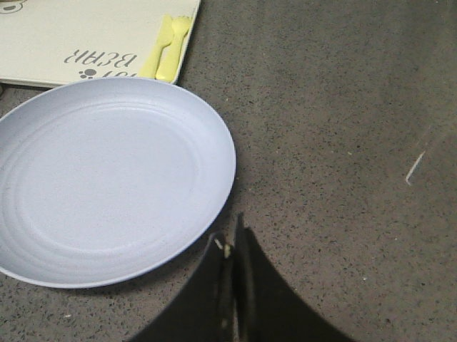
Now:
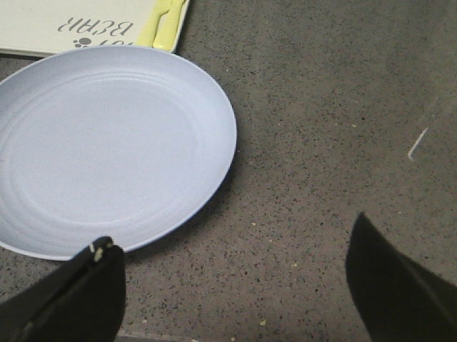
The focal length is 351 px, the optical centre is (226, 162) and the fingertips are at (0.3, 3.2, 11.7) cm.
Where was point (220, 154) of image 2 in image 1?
[219, 181]
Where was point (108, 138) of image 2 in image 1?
[111, 166]
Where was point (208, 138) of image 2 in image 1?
[208, 166]
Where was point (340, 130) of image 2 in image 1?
[336, 157]
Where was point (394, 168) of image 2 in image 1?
[389, 195]
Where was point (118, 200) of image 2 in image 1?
[120, 227]
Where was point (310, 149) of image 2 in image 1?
[308, 176]
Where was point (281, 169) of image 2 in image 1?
[279, 195]
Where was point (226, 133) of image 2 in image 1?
[225, 161]
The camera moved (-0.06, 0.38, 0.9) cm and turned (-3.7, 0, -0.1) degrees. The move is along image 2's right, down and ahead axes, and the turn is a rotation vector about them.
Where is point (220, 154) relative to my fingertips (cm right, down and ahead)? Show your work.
In image 1: (219, 181)
Lens distortion: small
With the camera's turn undone = (219, 181) rotated by (3.7, 0, 0.1) degrees = (219, 158)
Disparity in y = 158 − 154 = 4 px, too small to triangulate
Depth ≈ 29.8 cm
Right of the camera = (x − centre x) × depth / focal length = (220 − 226) × 29.8 / 351 = -0.5 cm
Down from the camera = (y − centre y) × depth / focal length = (154 − 162) × 29.8 / 351 = -0.7 cm
Offset = (right, down, depth) − fingertips = (-0.5, -0.7, 29.8) − (0.3, 3.2, 11.7) = (-0.8, -3.9, 18.1) cm
Between the fingers? no
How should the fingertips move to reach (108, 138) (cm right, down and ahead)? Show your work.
In image 1: (111, 166)
Lens distortion: small
With the camera's turn undone = (111, 166) rotated by (3.7, 0, 0.1) degrees = (111, 143)
Disparity in y = 143 − 138 = 5 px, too small to triangulate
Depth ≈ 32.4 cm
Right of the camera = (x − centre x) × depth / focal length = (108 − 226) × 32.4 / 351 = -10.9 cm
Down from the camera = (y − centre y) × depth / focal length = (138 − 162) × 32.4 / 351 = -2.2 cm
Offset = (right, down, depth) − fingertips = (-10.9, -2.2, 32.4) − (0.3, 3.2, 11.7) = (-11.2, -5.4, 20.7) cm
Between the fingers? no
